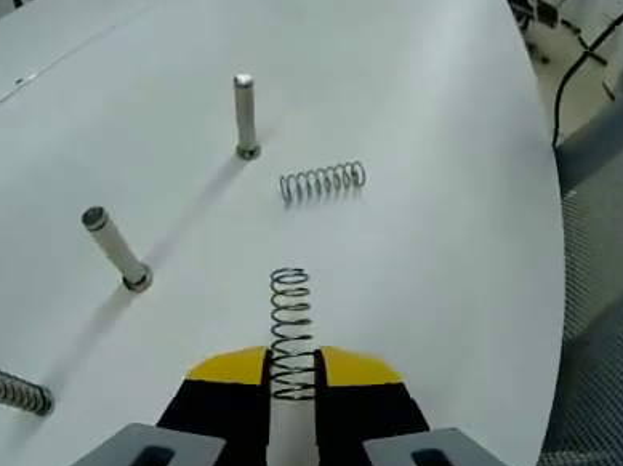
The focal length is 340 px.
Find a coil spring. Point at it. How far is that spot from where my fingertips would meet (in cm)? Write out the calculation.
Where the fingertips would meet: pixel (309, 354), depth ≈ 11.6 cm
Coil spring: pixel (337, 178), depth ≈ 21.6 cm
Ahead = object depth − fingertip depth = 21.6 − 11.6 = 10.0 cm
Right of the fingertips ≈ 2.1 cm
Down from the fingertips ≈ -6.9 cm
Straight-line distance = √(ahead² + right² + down²) = √(10.0² + 2.1² + (-6.9)²) = 12.3 cm
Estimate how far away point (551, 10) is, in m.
1.920
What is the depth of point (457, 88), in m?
0.307
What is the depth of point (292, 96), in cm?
27.5
